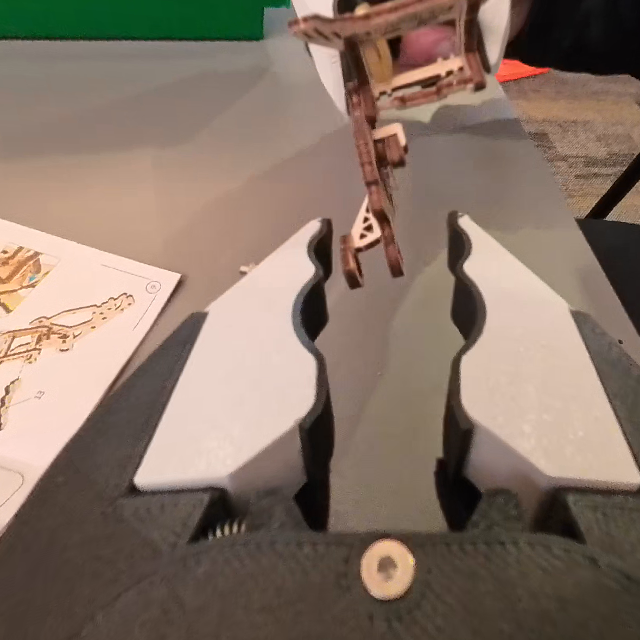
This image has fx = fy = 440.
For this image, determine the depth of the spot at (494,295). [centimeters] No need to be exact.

9 cm

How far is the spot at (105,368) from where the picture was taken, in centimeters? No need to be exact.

20 cm

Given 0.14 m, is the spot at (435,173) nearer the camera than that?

no

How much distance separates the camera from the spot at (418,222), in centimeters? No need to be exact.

24 cm

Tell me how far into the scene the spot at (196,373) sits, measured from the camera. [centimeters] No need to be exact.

8 cm

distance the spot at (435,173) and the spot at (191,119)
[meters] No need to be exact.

0.15 m

